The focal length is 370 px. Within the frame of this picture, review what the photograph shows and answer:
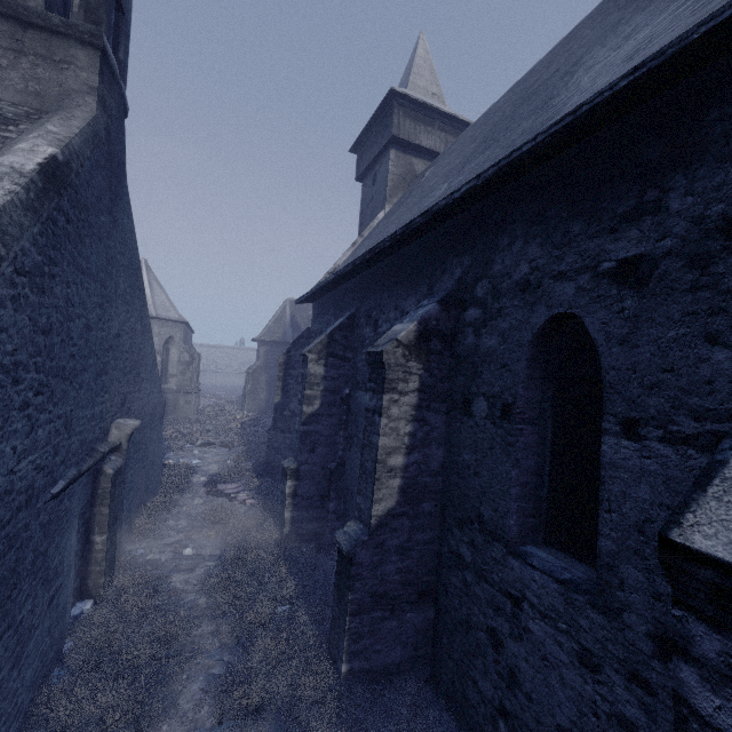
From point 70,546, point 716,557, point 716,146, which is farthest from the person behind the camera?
point 70,546

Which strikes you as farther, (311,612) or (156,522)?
(156,522)

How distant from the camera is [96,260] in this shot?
6.01 meters

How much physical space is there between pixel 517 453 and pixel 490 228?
297cm

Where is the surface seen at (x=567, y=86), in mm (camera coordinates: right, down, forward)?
(2743, -3799, 4973)

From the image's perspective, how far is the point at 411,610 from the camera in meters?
5.38

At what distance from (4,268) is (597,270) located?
5304 mm

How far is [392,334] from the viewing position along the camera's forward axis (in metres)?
5.58

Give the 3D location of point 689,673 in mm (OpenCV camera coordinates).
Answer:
(1501, 1427, 1700)

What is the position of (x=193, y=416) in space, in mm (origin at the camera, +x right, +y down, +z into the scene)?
(-13154, 3889, 27969)

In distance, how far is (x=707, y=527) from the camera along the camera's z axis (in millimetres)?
1677

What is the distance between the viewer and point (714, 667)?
1617 mm

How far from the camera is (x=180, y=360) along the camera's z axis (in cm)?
2794

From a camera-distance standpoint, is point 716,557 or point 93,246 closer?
point 716,557

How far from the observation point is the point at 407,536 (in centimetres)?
535

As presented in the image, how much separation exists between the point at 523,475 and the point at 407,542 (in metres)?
2.06

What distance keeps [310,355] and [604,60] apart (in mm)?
7236

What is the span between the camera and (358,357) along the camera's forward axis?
9.16 metres

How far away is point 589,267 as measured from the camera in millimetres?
3574

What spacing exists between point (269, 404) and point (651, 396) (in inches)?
1339

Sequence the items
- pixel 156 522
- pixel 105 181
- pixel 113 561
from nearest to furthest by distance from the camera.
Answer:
pixel 105 181 < pixel 113 561 < pixel 156 522

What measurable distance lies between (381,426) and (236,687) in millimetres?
4066

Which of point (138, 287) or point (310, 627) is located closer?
point (310, 627)
